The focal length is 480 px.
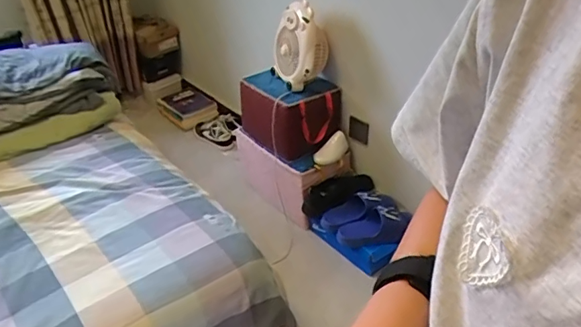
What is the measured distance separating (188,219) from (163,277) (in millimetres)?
174

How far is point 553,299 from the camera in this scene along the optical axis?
200 millimetres

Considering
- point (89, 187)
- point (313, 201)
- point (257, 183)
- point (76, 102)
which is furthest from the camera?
point (257, 183)

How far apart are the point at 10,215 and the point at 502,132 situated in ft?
4.045

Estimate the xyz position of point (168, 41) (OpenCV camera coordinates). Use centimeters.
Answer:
(-56.8, -57.1, 222.9)

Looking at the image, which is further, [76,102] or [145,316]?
[76,102]

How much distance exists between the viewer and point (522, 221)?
0.218m

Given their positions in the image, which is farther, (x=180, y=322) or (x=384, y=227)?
(x=384, y=227)

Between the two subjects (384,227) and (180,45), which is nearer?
(384,227)

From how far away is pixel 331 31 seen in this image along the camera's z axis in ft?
5.183

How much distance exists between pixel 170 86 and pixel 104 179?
1.124 meters

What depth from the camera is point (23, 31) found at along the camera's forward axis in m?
1.800

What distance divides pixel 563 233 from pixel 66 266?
107.3cm

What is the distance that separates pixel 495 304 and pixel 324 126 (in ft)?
4.618

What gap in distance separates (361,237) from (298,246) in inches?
10.65

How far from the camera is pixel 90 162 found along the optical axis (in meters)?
1.330

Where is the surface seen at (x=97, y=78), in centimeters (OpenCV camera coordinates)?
(-59.0, -26.0, 146.1)

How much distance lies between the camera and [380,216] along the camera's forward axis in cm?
153.6

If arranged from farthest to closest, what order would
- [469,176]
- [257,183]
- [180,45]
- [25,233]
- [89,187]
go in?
[180,45], [257,183], [89,187], [25,233], [469,176]

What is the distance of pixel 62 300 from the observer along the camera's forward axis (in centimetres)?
97.9

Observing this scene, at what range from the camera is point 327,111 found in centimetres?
162.0

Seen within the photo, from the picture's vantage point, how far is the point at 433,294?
285 millimetres

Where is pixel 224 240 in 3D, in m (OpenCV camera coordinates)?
(-0.154, 0.181, 1.113)
